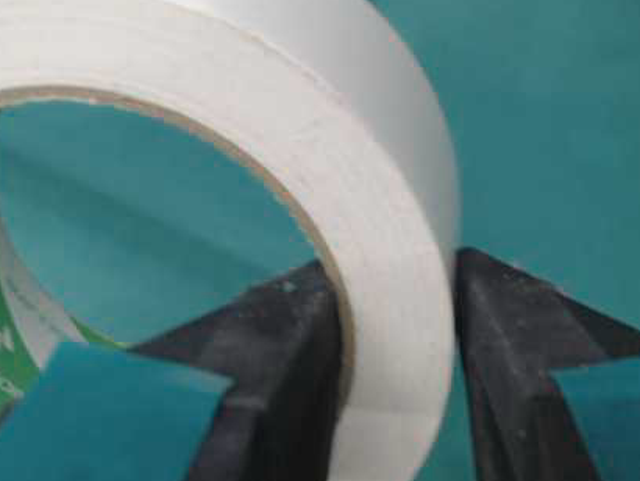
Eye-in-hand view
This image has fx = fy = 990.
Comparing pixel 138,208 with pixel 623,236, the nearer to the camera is pixel 623,236.
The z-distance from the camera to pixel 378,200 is 0.122 m.
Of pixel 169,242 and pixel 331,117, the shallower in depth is pixel 331,117.
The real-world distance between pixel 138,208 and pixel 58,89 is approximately 0.307 m.
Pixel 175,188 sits 0.409 m from the camera.
